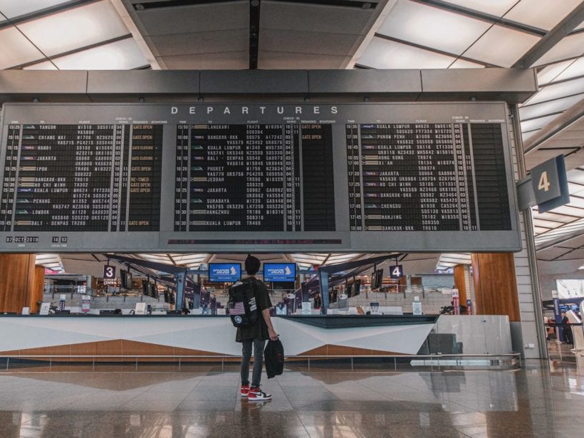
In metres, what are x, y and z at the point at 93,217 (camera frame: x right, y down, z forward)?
(-3.27, -0.02, 7.57)

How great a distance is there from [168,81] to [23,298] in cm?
528

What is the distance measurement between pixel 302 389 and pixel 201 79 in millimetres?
5885

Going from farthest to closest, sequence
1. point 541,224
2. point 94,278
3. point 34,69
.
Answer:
point 94,278 > point 541,224 > point 34,69

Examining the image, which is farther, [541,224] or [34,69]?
[541,224]

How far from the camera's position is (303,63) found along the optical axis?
948 centimetres

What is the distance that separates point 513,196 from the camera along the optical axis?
8389 mm

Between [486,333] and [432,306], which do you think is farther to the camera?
[432,306]

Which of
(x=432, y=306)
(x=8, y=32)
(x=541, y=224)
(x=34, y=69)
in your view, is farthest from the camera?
(x=432, y=306)

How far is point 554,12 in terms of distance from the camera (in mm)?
7716

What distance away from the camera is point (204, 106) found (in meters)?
8.25

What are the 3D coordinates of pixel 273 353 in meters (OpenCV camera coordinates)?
(-0.20, 1.43, 5.07)

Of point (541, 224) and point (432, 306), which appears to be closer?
point (541, 224)

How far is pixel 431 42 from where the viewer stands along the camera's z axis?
28.8 feet

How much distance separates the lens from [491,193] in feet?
27.4

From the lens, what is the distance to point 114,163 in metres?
7.82

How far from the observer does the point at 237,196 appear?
7828 millimetres

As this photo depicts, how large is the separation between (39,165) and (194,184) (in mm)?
2689

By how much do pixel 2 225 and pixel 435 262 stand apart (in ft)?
85.8

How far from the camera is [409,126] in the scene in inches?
334

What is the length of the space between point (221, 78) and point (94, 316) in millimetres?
4995

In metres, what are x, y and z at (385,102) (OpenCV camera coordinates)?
(1.64, -2.06, 8.64)

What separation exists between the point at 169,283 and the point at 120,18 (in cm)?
1914
